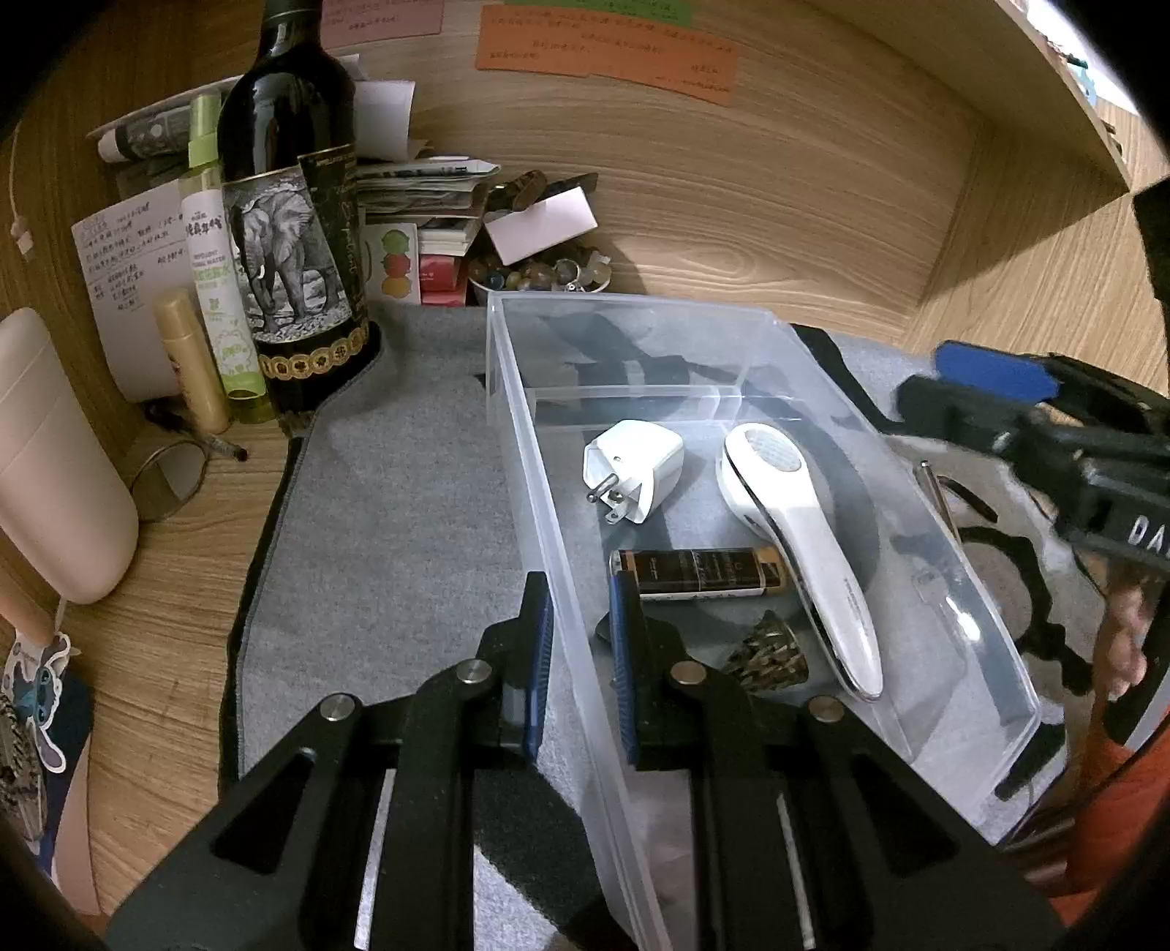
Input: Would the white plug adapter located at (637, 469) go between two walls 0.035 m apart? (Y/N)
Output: N
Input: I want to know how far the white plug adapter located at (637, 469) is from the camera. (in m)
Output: 0.188
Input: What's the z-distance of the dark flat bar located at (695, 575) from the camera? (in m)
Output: 0.181
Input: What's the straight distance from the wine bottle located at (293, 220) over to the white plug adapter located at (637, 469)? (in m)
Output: 0.188
